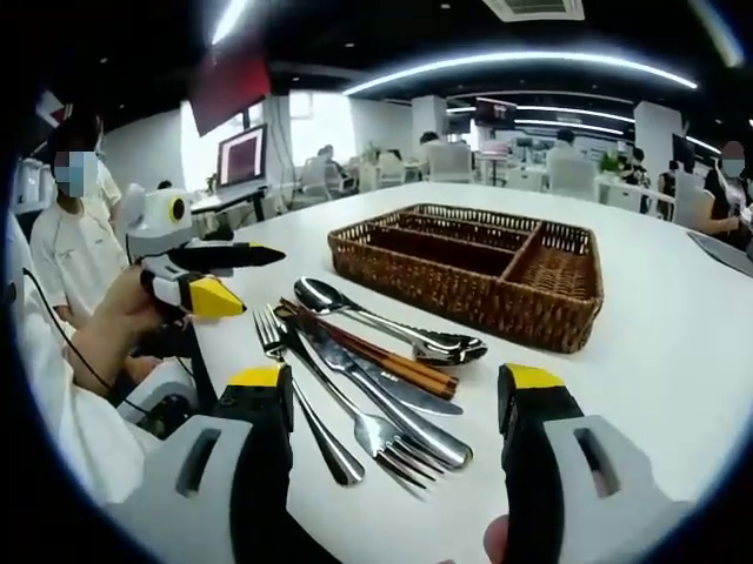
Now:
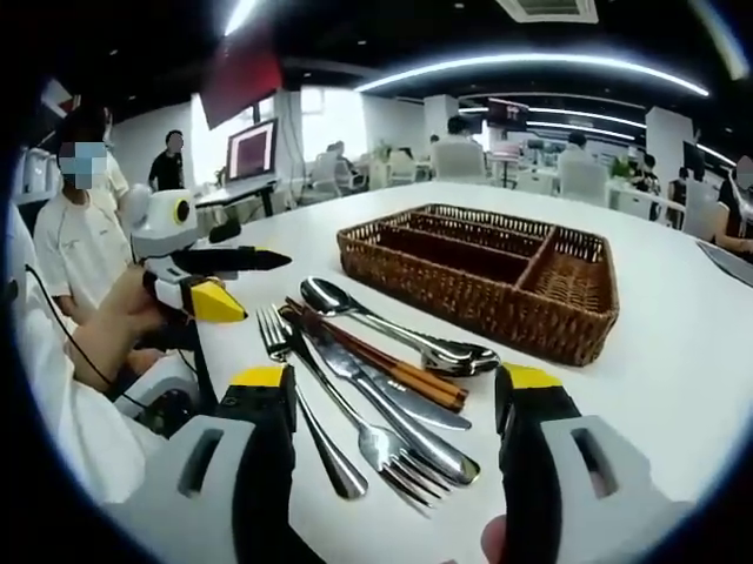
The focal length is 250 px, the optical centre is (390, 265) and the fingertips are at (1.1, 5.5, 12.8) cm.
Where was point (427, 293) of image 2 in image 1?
[416, 289]
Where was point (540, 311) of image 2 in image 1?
[525, 302]
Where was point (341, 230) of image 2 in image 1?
[332, 232]
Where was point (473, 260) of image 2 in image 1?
[461, 256]
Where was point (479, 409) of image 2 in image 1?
[470, 395]
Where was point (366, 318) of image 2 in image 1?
[359, 314]
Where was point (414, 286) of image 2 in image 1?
[404, 283]
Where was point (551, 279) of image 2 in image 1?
[538, 272]
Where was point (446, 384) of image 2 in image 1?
[437, 373]
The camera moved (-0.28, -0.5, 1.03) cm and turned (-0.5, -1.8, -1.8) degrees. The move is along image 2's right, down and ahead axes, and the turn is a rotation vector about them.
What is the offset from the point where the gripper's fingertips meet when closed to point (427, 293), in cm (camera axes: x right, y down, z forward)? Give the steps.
In image 1: (416, 289)
Lens distortion: small
With the camera's turn undone = (416, 289) rotated by (0.5, 1.8, 1.8) degrees = (423, 288)
Parallax in y = 288 − 293 = -5 px, too small to triangulate
Depth by eye ≈ 25.4 cm
Right of the camera = (x − centre x) × depth / focal length = (427 − 390) × 25.4 / 250 = 3.8 cm
Down from the camera = (y − centre y) × depth / focal length = (293 − 265) × 25.4 / 250 = 2.8 cm
Offset = (right, down, depth) − fingertips = (3.8, 2.8, 25.4) − (1.1, 5.5, 12.8) = (2.7, -2.7, 12.6) cm
Would the fingertips close on that exact spot? no
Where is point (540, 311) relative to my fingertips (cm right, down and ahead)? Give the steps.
In image 1: (525, 302)
Lens distortion: too large to triangulate
Depth by eye ≈ 17.1 cm
Right of the camera ≈ 12.0 cm
Down from the camera ≈ 3.7 cm
Offset = (right, down, depth) − fingertips = (12.0, 3.7, 17.1) − (1.1, 5.5, 12.8) = (10.9, -1.8, 4.3) cm
Would the fingertips close on that exact spot? no
